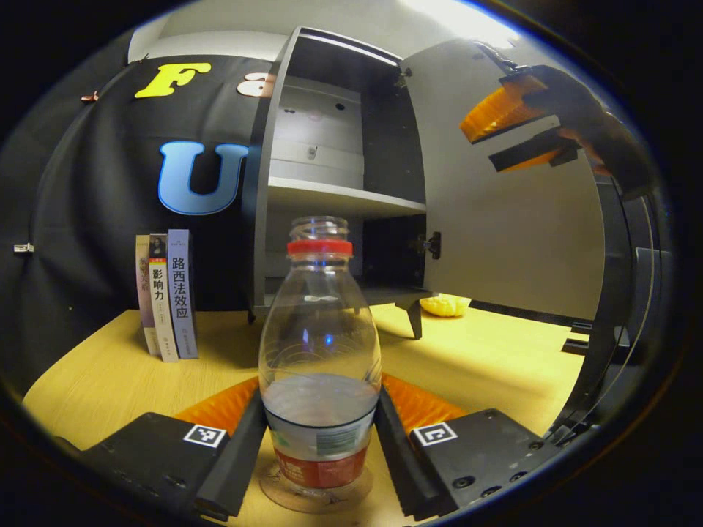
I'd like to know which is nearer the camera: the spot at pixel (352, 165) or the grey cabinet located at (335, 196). The grey cabinet located at (335, 196)
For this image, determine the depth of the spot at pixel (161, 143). 472 millimeters
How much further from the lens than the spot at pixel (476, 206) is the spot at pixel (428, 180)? 87 millimeters
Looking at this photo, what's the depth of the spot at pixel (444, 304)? 657 millimeters
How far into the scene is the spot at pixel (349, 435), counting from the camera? 90 millimeters
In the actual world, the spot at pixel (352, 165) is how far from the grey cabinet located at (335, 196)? 370 millimeters
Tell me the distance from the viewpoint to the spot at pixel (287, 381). 91 millimeters
